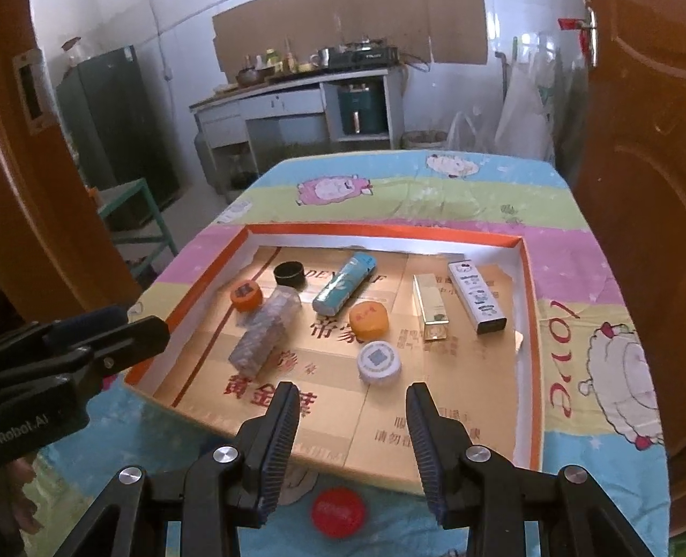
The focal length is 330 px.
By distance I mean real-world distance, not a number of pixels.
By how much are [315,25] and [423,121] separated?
94.7 cm

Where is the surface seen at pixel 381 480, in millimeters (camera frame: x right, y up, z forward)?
(20, -104, 148)

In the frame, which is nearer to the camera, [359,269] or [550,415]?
[550,415]

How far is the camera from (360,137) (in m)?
1.647

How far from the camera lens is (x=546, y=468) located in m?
0.148

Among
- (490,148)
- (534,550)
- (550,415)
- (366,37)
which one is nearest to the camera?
(534,550)

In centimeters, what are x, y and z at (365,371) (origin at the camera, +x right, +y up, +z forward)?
(1.5, -6.2, 21.5)

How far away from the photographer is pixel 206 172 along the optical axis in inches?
88.81

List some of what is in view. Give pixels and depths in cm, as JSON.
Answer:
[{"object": "gold box", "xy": [430, 307], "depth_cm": 23.9}, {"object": "white cap", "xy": [379, 362], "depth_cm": 21.7}, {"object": "red cap", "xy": [340, 512], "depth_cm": 14.7}, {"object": "shallow orange-rimmed cardboard tray", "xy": [531, 314], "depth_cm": 21.0}, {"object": "green cabinet", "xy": [115, 121], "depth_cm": 186.6}, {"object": "teal tube", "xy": [344, 284], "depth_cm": 28.5}]

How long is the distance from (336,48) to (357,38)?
143 millimetres

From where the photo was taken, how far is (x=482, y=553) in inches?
1.62

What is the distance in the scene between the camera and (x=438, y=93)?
169.2cm

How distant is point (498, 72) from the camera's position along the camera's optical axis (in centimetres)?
150.1

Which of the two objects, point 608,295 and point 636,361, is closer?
point 636,361

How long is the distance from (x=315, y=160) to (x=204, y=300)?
41.0cm

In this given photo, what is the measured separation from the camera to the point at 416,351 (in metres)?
0.233

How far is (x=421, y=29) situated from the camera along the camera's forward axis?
150.0cm

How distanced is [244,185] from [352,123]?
2.792 feet
